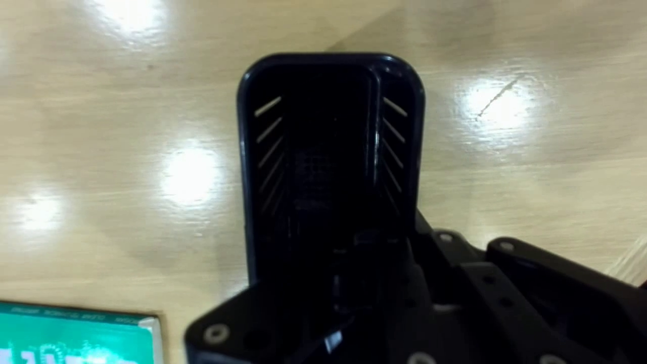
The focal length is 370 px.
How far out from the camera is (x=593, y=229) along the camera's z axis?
28.7 cm

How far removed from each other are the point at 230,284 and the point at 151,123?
0.470 ft

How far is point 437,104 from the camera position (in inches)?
10.33

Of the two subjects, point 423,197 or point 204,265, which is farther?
point 204,265

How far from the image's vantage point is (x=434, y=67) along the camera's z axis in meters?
0.255

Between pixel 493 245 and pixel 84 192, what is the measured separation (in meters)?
0.299

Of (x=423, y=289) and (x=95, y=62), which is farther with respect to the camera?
(x=95, y=62)

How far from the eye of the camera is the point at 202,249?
304mm

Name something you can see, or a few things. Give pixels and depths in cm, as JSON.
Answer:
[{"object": "tray", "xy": [328, 126], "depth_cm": 22.1}]

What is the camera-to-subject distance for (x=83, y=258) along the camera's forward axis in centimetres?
31.0

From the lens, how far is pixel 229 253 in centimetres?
30.4

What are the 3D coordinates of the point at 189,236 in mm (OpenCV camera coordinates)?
(-111, 43, 301)

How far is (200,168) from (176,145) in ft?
0.079

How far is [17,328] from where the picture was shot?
32.0 cm

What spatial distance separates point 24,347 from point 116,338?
0.085 meters

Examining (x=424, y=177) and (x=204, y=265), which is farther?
(x=204, y=265)

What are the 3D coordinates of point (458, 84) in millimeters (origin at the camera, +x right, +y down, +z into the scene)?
(91, -69, 258)

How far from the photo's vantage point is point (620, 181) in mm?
275
